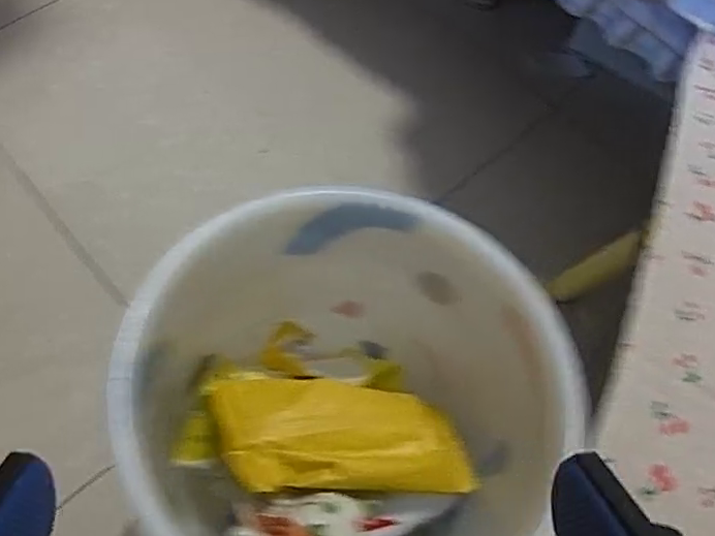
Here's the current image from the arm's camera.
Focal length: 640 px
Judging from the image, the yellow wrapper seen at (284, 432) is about 11.5cm long.
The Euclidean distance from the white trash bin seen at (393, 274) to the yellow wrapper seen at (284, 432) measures 9.2cm.
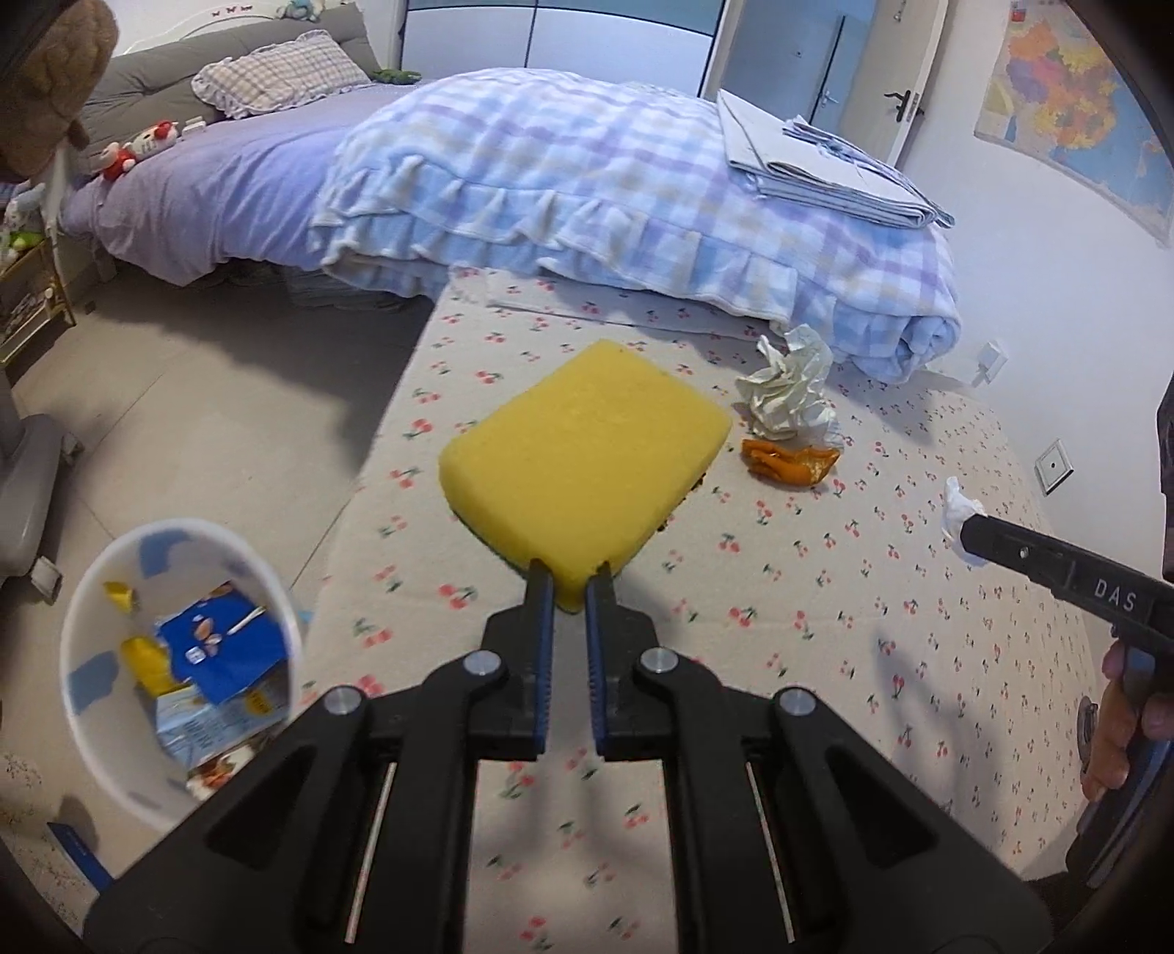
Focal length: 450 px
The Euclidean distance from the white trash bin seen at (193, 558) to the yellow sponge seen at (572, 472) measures 26.3cm.
